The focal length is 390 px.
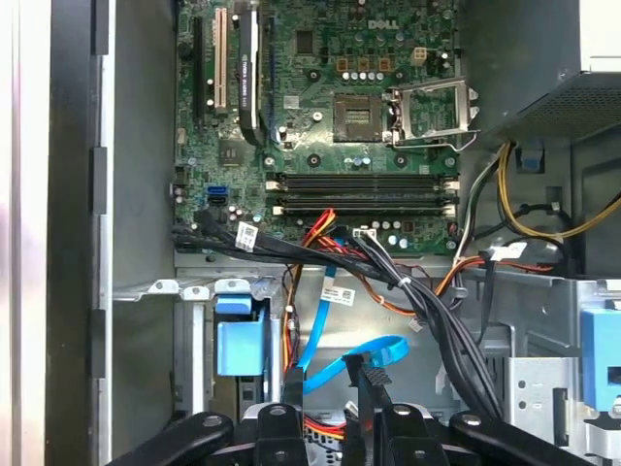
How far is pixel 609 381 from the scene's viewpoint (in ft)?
0.582

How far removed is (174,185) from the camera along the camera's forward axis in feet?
1.061

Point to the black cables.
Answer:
[428, 311]

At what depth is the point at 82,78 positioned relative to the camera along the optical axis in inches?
6.89

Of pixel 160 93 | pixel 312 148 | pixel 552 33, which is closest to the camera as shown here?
pixel 552 33

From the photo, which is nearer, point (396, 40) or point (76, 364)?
point (76, 364)

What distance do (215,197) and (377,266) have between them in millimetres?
148

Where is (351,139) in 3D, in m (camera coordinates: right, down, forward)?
(0.037, -0.084, 0.331)

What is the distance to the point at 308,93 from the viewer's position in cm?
33.5

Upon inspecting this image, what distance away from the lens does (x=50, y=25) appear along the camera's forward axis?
176mm

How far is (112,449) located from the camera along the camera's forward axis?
7.06 inches

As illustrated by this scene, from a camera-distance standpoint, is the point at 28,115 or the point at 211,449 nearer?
the point at 211,449

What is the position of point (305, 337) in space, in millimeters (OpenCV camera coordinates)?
(-3, 88, 341)

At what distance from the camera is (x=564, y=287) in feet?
0.642

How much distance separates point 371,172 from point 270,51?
13.6 cm

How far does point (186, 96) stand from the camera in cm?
33.4

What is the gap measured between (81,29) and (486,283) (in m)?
0.273

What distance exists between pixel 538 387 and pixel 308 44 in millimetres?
306
